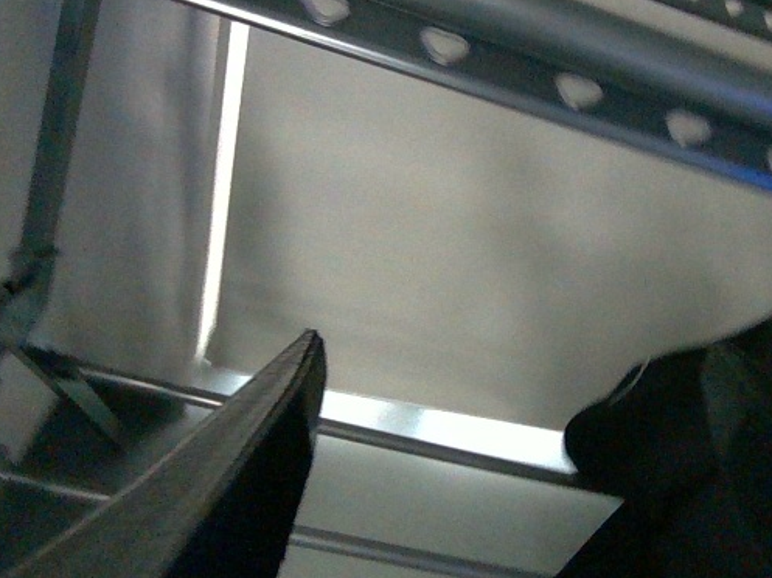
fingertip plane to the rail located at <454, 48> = 7.9 inches
